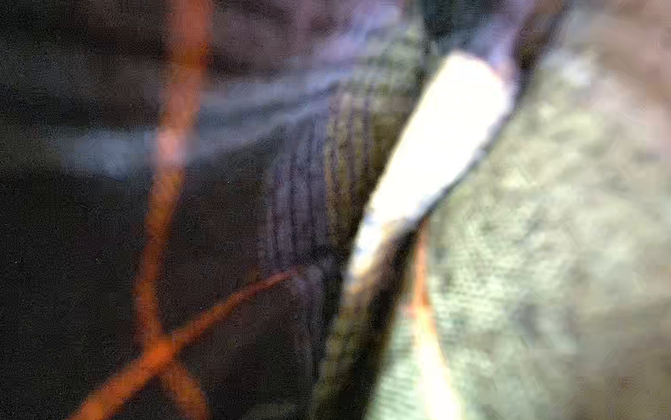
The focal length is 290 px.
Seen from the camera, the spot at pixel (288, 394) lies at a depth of 7.4 centimetres.
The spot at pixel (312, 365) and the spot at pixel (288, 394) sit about 2.5 centimetres from each other.
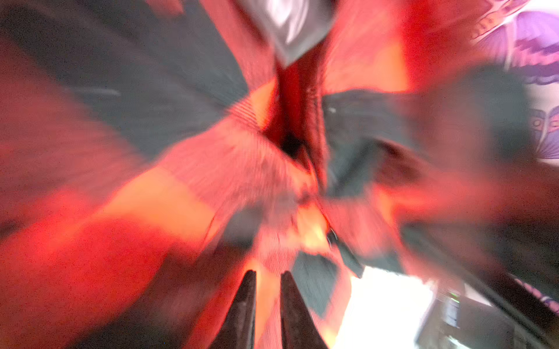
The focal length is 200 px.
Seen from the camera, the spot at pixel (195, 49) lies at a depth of 6.1 centimetres.
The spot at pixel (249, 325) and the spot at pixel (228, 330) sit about 0.8 centimetres from each other.
